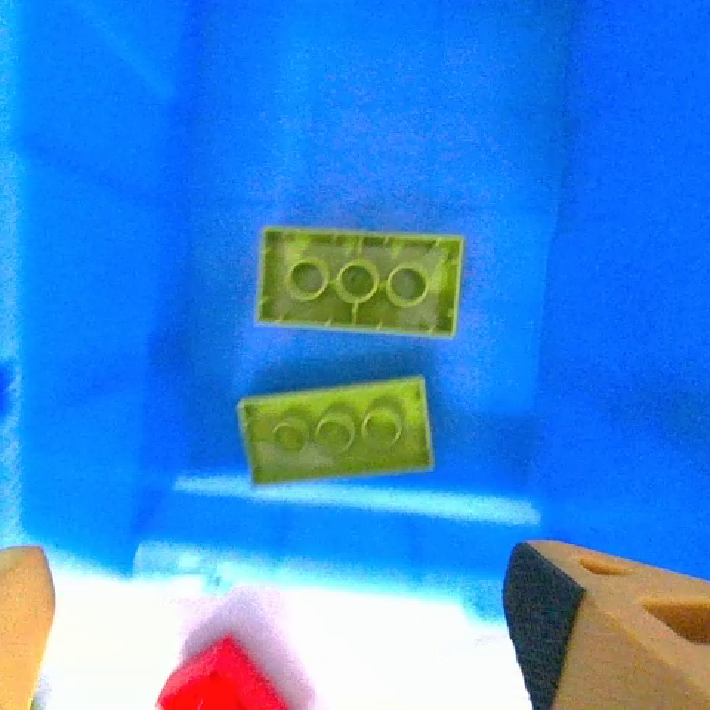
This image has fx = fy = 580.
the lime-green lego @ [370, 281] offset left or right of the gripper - Right 3.1cm.
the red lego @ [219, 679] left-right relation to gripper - Left.
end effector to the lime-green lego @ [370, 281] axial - 11.2cm.
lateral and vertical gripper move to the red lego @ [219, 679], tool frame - Left 2.0cm, down 12.4cm.
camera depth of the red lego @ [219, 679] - 20.8cm.
